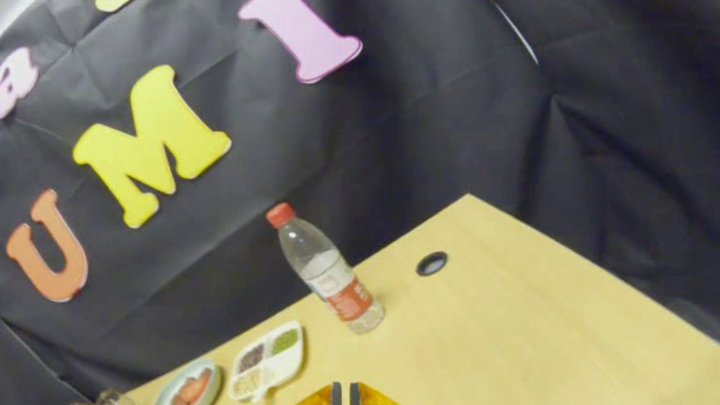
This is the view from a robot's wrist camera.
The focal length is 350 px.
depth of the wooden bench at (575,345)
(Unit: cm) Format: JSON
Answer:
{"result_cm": 24.0}
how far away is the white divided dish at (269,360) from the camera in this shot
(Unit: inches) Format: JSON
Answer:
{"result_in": 19.1}
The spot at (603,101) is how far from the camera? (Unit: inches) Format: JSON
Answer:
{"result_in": 22.7}
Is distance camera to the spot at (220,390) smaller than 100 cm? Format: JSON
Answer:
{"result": true}
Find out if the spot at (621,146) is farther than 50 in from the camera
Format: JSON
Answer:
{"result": false}
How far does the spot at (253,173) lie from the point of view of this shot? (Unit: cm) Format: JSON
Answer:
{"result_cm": 74.3}
